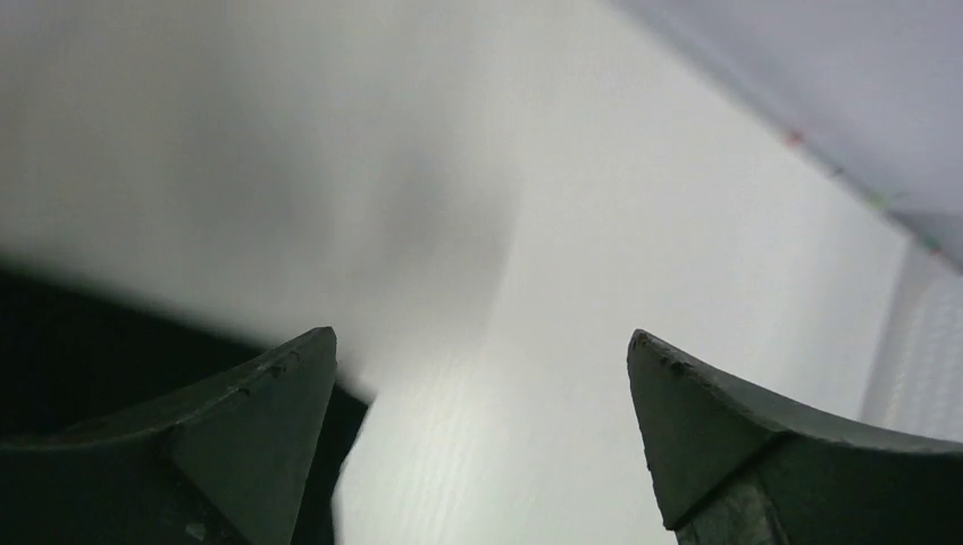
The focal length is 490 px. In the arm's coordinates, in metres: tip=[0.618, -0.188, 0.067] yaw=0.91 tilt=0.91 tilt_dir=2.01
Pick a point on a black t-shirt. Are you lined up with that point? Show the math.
Black t-shirt: pixel (68, 342)
Spot straight below the gripper: (413, 314)
Error right in the picture ≈ -0.108 m
Error up in the picture ≈ 0.000 m
Picture right, in the arm's axes = (cos(yaw), sin(yaw)) = (cos(0.91), sin(0.91)) = (0.614, 0.790)
Picture up, in the arm's axes = (-sin(yaw), cos(yaw)) = (-0.790, 0.614)
Move = error right × picture right + error up × picture up = -0.108 × (0.614, 0.790) + 0.000 × (-0.790, 0.614) = (-0.066, -0.085) m
Target = tip + move = (0.618, -0.188) + (-0.066, -0.085) = (0.552, -0.273) m
Distance to move = √((-0.066)² + (-0.085)²) = 0.108 m
Lined up (within 0.02 m)? 0.108 ≥ 0.02, so no
